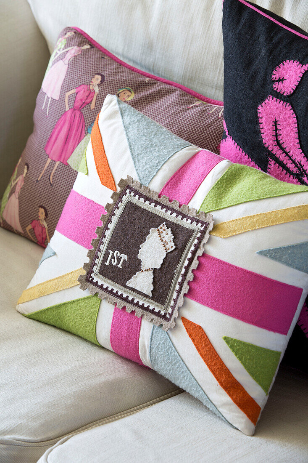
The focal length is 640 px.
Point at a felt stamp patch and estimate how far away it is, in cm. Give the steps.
Position in the image: (146, 253)
Edges: (135, 313), (156, 192)
Apparent span = √((156 - 135)² + (313 - 192)²) = 123 px
True span ≈ 20.0 cm
Distance = focal length · true span / apparent span = 640 · 20.0 / 123 = 104.1 cm
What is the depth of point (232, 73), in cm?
114.1
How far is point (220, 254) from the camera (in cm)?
100.4
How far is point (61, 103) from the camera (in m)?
1.406
